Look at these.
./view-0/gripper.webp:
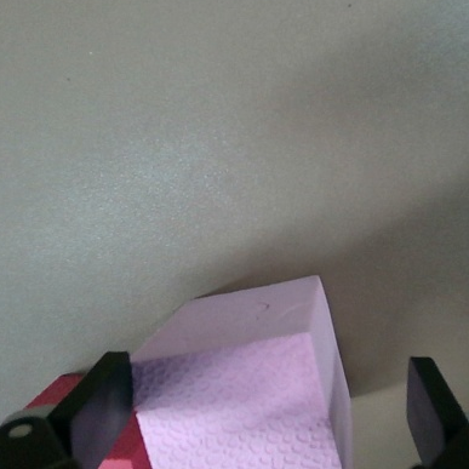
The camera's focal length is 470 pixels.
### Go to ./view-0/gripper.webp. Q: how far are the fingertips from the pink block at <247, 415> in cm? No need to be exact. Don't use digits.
Two centimetres.

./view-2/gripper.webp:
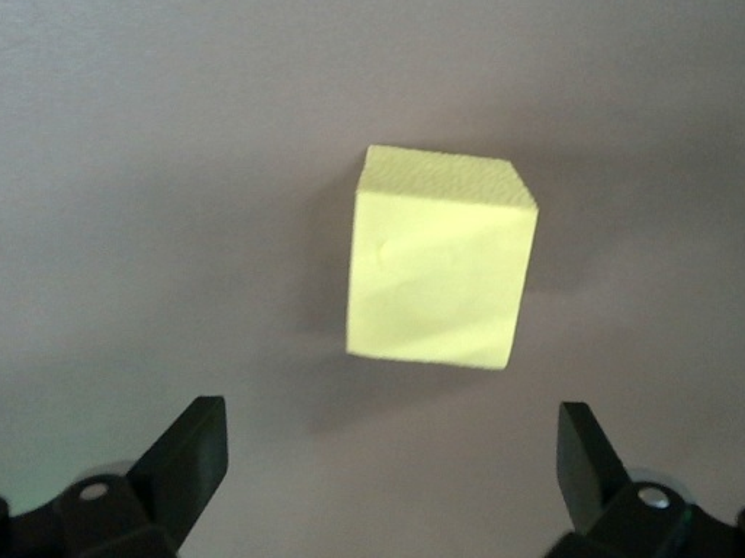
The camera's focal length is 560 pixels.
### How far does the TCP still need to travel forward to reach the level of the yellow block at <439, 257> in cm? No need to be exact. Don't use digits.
Three centimetres.

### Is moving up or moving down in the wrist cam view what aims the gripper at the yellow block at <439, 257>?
Up.

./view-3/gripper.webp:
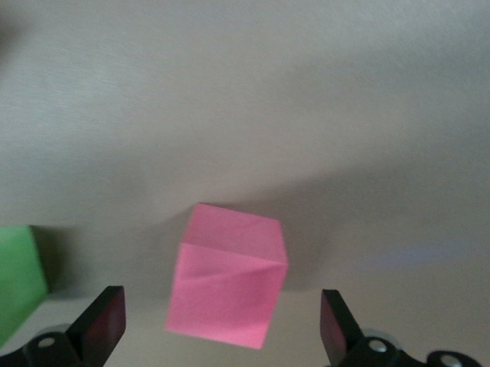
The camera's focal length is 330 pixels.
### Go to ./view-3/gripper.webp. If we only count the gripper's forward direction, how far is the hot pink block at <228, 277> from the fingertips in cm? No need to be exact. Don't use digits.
Two centimetres.

